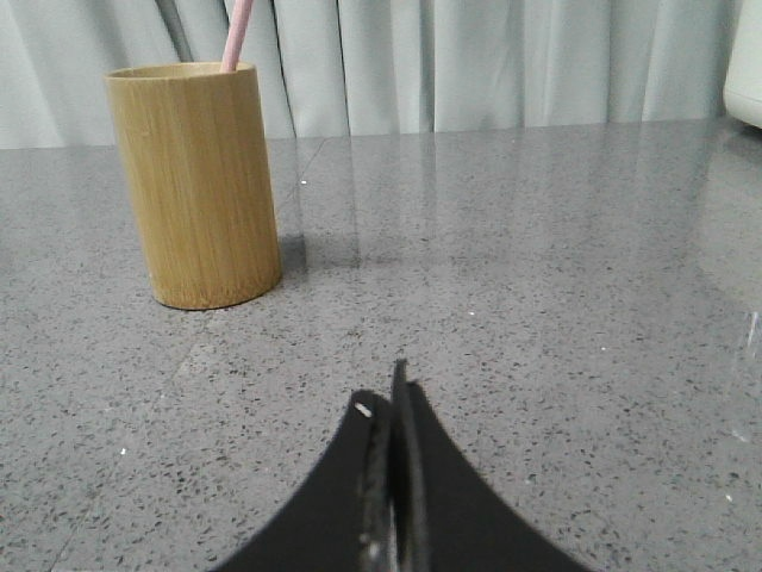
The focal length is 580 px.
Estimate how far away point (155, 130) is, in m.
0.30
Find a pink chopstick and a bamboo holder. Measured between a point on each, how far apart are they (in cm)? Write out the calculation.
Pink chopstick: pixel (231, 54), depth: about 30.5 cm
Bamboo holder: pixel (188, 130), depth: about 30.2 cm
Offset across the image: about 4.5 cm
Depth offset = 30.5 - 30.2 = 0.3 cm
Straight-line distance = sqrt(offset across the image^2 + depth offset^2) = sqrt(4.5^2 + 0.3^2) = 4.5 cm
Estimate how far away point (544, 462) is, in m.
0.22
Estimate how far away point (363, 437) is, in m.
0.09
